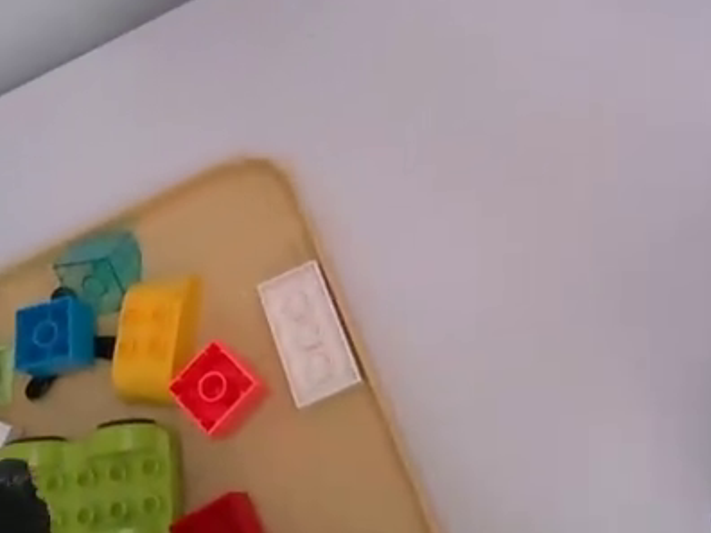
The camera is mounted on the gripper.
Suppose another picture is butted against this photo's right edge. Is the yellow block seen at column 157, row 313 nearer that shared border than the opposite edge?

no

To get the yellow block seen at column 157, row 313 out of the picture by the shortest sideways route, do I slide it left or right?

left

